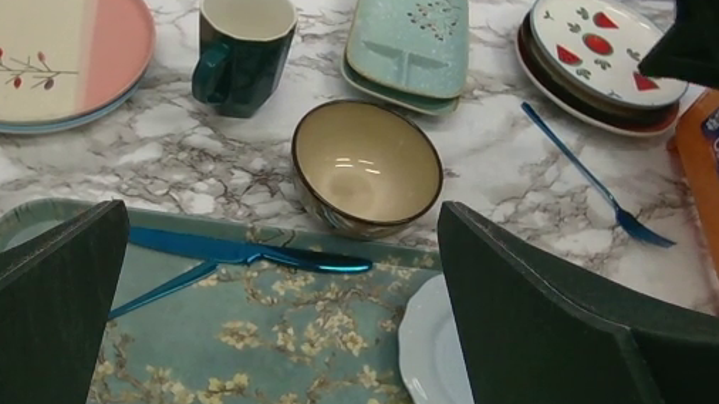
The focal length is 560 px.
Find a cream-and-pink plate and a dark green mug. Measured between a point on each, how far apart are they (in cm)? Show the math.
Cream-and-pink plate: pixel (37, 39), depth ≈ 52.4 cm
Dark green mug: pixel (249, 20), depth ≈ 47.4 cm
Offset in the image plane ≈ 20.6 cm
Depth offset = 52.4 − 47.4 = 5.0 cm
Straight-line distance = √(offset in the image plane² + depth offset²) = √(20.6² + 5.0²) = 21.2 cm
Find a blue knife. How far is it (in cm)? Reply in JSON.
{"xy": [213, 251], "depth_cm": 44.2}
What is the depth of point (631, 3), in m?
0.884
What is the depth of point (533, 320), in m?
0.088
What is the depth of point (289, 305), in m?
0.430
